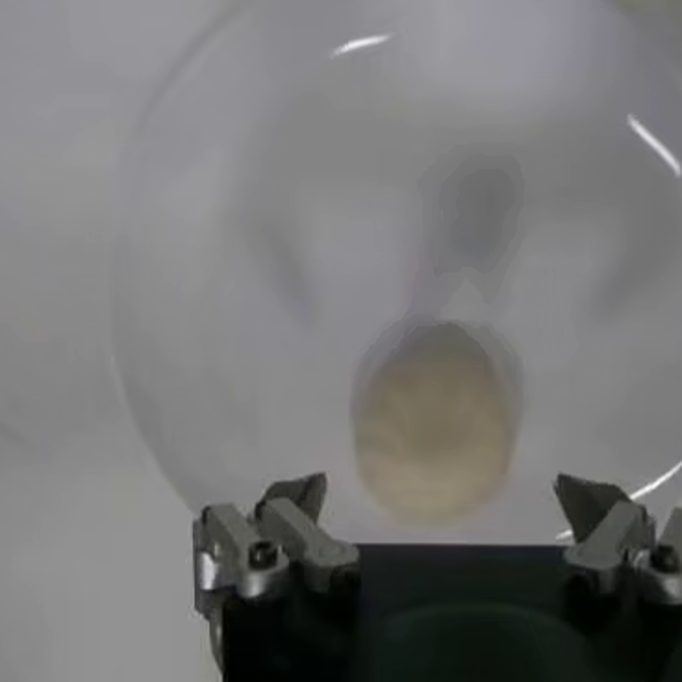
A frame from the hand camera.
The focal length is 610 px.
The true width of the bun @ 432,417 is 9.0 cm.
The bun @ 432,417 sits 31.3 cm from the camera.
